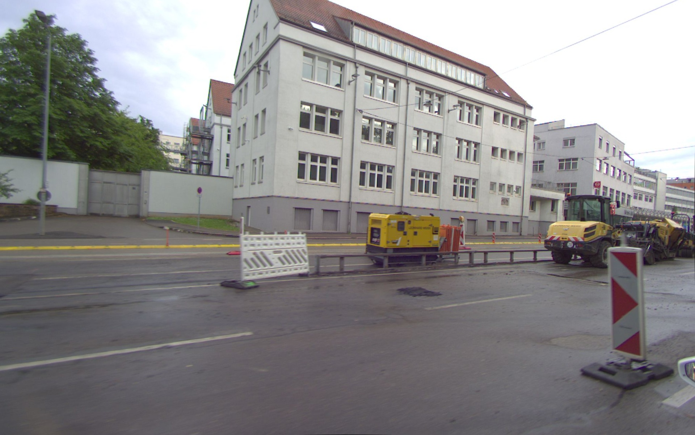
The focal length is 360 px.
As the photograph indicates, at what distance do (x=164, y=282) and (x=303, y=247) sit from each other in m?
3.27

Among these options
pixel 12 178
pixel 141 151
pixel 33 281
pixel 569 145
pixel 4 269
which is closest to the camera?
pixel 33 281

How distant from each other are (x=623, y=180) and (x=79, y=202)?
86723 millimetres

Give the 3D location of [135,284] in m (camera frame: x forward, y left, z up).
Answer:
(7.26, 4.38, -1.26)

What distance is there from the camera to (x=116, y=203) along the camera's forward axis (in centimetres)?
3268

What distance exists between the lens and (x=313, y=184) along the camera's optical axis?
28.2 meters

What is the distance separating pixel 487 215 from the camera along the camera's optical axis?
3958cm

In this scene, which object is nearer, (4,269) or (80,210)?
(4,269)

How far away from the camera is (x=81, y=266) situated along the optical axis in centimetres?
872

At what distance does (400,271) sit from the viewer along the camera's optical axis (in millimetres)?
10210

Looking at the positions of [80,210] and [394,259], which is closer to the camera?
[394,259]

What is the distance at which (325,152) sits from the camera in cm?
2873

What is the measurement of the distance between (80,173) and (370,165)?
82.4 feet

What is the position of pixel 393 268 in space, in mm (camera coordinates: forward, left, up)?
(10613, -1300, -1391)

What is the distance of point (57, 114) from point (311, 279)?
106ft

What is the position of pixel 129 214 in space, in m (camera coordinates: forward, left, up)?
(33.14, 20.55, 0.56)

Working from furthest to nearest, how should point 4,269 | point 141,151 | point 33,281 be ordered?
point 141,151
point 4,269
point 33,281

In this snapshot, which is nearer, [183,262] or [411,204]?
[183,262]

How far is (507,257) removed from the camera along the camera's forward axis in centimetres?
1376

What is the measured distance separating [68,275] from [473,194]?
36.6 metres

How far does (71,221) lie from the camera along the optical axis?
24.5 metres

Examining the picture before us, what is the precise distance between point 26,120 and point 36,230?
20.3 metres

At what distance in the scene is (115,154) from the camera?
37042mm
